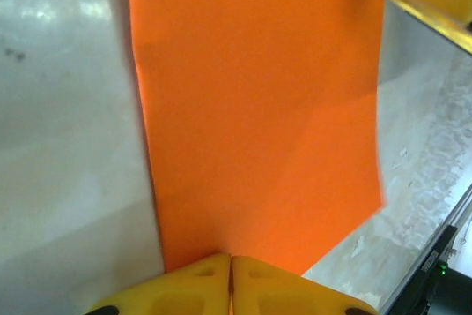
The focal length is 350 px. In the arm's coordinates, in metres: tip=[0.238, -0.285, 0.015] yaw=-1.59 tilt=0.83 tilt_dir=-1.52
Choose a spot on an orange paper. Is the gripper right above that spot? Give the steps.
Orange paper: at (256, 26)
Where the gripper would land: (225, 268)
Offset right in the image ≈ 0.009 m
Offset up in the image ≈ 0.062 m
Image right, in the arm's axes = (cos(yaw), sin(yaw)) = (cos(-1.59), sin(-1.59)) = (-0.019, -1.000)
Image up, in the arm's axes = (-sin(yaw), cos(yaw)) = (1.000, -0.019)
Move = offset right * image right + offset up * image up = 0.009 * (-0.019, -1.000) + 0.062 * (1.000, -0.019) = (0.062, -0.010) m
Target = tip + move = (0.238, -0.285) + (0.062, -0.010) = (0.300, -0.295) m
Length of the move = sqrt(0.062^2 + (-0.010)^2) = 0.063 m
Lined up (within 0.02 m)? 0.063 >= 0.02, so no
